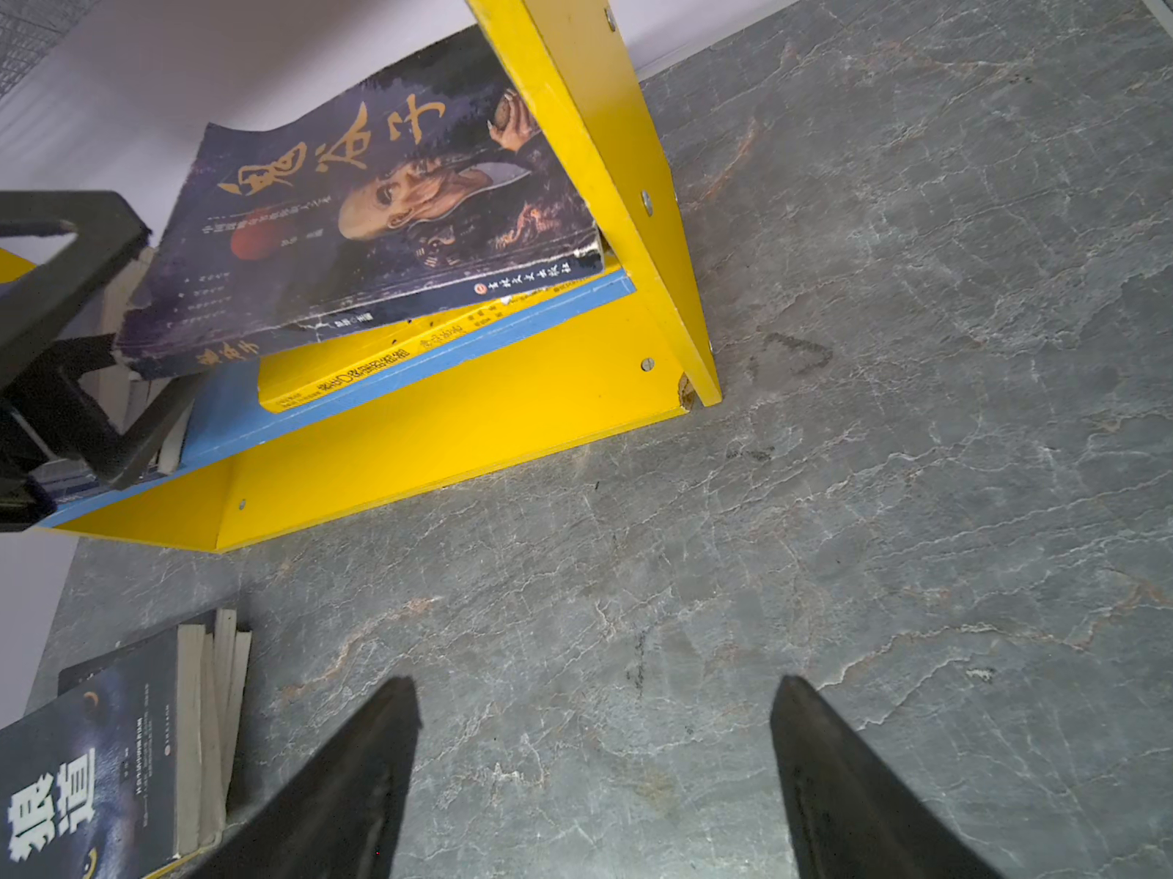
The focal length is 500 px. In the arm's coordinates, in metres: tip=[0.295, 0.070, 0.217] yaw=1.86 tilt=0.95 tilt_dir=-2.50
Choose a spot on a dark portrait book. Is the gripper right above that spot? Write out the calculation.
Dark portrait book: at (406, 206)
Spot straight below the gripper: (752, 668)
Error right in the image ≈ -0.097 m
Error up in the image ≈ 0.177 m
Image right, in the arm's axes = (cos(yaw), sin(yaw)) = (cos(1.86), sin(1.86)) = (-0.285, 0.958)
Image up, in the arm's axes = (-sin(yaw), cos(yaw)) = (-0.958, -0.285)
Move = error right × image right + error up × image up = -0.097 × (-0.285, 0.958) + 0.177 × (-0.958, -0.285) = (-0.142, -0.143) m
Target = tip + move = (0.295, 0.070) + (-0.142, -0.143) = (0.153, -0.073) m
Distance to move = √((-0.142)² + (-0.143)²) = 0.202 m
Lined up (within 0.02 m)? 0.202 ≥ 0.02, so no
